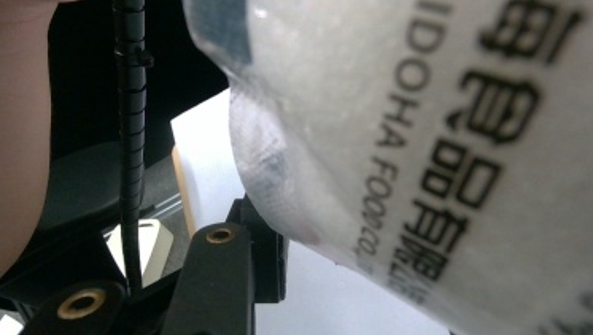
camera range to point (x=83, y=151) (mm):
305
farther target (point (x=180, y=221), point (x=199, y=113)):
point (x=180, y=221)
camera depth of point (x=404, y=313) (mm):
192
